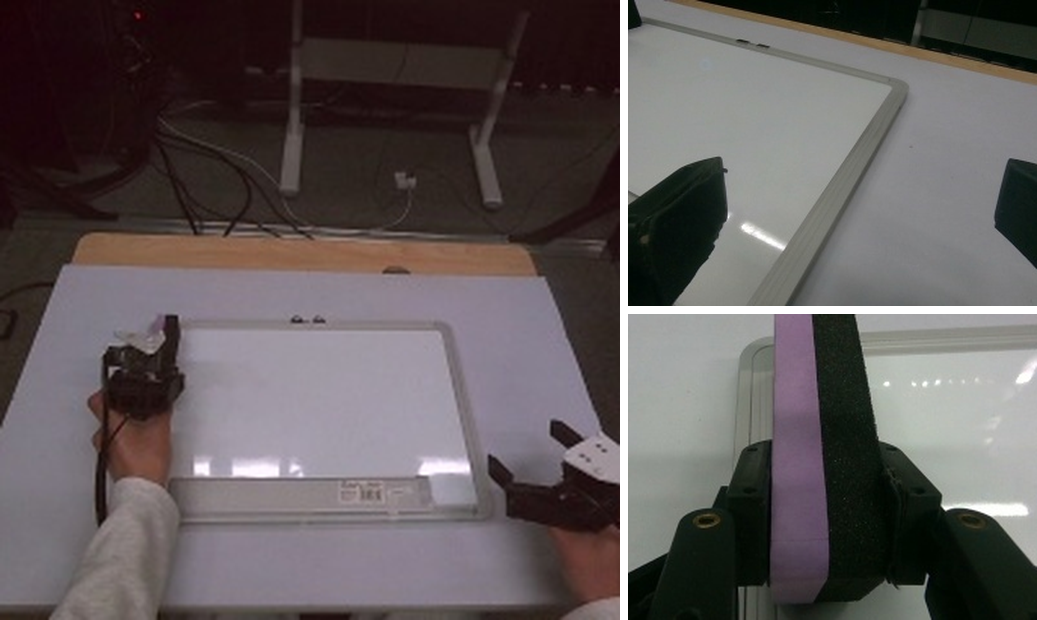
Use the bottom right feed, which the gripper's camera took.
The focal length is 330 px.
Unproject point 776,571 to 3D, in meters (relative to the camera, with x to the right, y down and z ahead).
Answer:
(-0.012, 0.023, 0.071)

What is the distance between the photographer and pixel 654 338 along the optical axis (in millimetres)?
185

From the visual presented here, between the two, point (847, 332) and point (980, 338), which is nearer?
point (847, 332)

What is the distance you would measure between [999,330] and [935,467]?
99mm

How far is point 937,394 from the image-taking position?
0.165m

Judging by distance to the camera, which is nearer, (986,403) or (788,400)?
(788,400)

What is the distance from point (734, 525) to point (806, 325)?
6.1cm

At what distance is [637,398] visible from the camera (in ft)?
0.532

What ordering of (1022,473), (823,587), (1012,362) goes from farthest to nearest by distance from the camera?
(1012,362) → (1022,473) → (823,587)

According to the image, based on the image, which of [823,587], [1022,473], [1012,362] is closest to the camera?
[823,587]

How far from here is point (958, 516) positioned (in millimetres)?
76

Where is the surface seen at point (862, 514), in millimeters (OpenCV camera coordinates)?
(7, 11, 76)

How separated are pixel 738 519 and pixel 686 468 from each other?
0.290 ft

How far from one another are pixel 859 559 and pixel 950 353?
0.471ft

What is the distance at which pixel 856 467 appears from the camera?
0.263 feet

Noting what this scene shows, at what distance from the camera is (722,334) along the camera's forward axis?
19.0cm

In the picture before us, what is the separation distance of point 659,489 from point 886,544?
11.0cm

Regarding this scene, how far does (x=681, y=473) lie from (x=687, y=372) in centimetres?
6.5

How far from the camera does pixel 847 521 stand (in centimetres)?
7.5

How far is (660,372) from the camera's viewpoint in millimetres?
172

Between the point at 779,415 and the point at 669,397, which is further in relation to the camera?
the point at 669,397

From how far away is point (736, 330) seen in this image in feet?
0.631

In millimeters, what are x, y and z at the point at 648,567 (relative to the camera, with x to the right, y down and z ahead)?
(-38, 21, 63)
